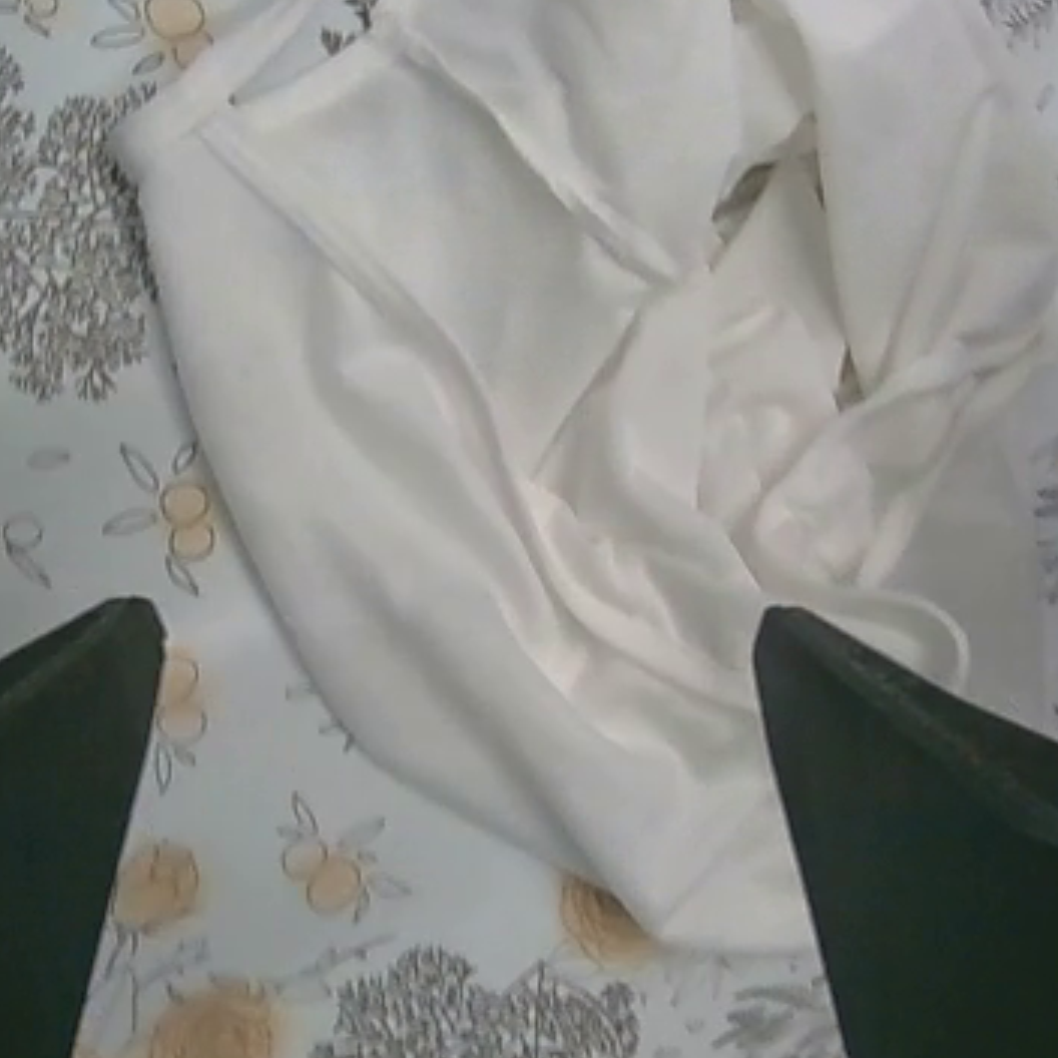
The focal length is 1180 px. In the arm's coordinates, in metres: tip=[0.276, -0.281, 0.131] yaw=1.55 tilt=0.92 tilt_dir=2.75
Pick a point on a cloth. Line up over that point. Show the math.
Cloth: at (641, 266)
Going straight down, the gripper lands at: (241, 553)
Gap right in the image ≈ 0.077 m
Gap up in the image ≈ 0.060 m
Image right, in the arm's axes = (cos(yaw), sin(yaw)) = (cos(1.55), sin(1.55)) = (0.021, 1.000)
Image up, in the arm's axes = (-sin(yaw), cos(yaw)) = (-1.000, 0.021)
Move = gap right × image right + gap up × image up = 0.077 × (0.021, 1.000) + 0.060 × (-1.000, 0.021) = (-0.058, 0.078) m
New position = tip + move = (0.276, -0.281) + (-0.058, 0.078) = (0.218, -0.203) m
Distance to move = √((-0.058)² + 0.078²) = 0.097 m
Lined up before moving (within 0.02 m)? 0.097 ≥ 0.02, so no
